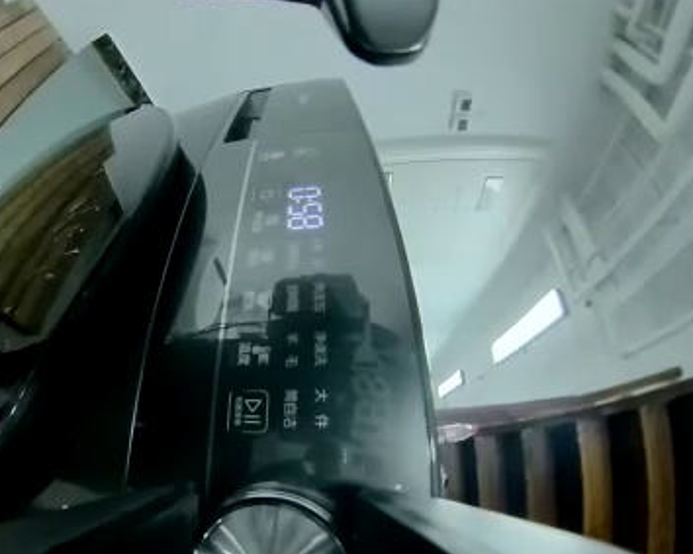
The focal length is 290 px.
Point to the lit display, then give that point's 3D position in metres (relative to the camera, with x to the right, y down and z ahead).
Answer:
(304,208), at (-0.024, -0.042, 0.183)

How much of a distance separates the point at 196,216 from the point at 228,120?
0.532ft

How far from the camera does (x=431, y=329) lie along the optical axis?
356.1 cm

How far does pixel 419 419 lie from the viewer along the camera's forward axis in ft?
0.368

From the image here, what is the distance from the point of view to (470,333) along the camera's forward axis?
369.6cm

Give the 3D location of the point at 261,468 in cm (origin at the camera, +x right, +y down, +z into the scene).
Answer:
(-3.0, 7.2, 9.3)

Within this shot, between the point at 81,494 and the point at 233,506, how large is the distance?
95mm

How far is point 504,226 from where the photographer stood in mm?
2152

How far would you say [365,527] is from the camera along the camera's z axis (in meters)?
0.068

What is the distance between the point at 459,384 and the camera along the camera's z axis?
3916 millimetres

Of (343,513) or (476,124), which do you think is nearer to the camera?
(343,513)

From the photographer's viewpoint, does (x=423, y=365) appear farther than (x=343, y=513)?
Yes

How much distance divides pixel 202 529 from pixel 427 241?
2.317m

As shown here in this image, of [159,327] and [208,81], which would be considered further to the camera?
[208,81]

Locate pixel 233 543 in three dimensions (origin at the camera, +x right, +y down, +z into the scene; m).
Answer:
(-0.035, 0.092, 0.071)

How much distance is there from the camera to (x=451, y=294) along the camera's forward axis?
9.557 ft

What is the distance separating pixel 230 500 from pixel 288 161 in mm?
215

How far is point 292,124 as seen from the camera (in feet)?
0.858
